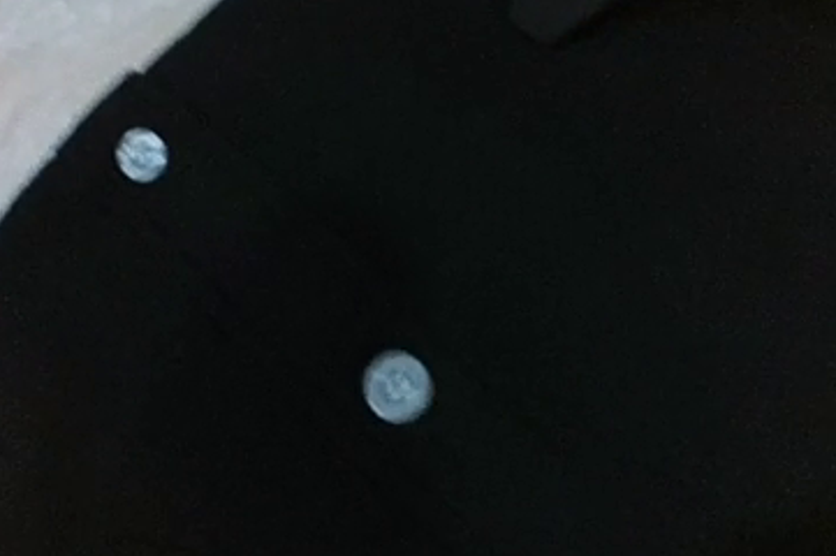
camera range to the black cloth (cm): 16.6
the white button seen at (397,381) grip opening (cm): 1.5
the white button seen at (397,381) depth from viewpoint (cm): 17.2
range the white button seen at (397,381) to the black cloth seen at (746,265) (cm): 8.1
